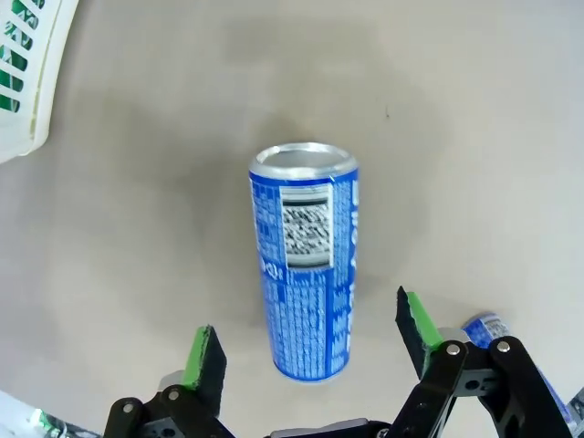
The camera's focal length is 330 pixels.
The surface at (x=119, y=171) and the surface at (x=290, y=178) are 4.3 in apart.
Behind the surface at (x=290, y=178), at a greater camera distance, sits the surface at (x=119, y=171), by 1.6 in.
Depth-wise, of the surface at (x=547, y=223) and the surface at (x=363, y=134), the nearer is the surface at (x=363, y=134).
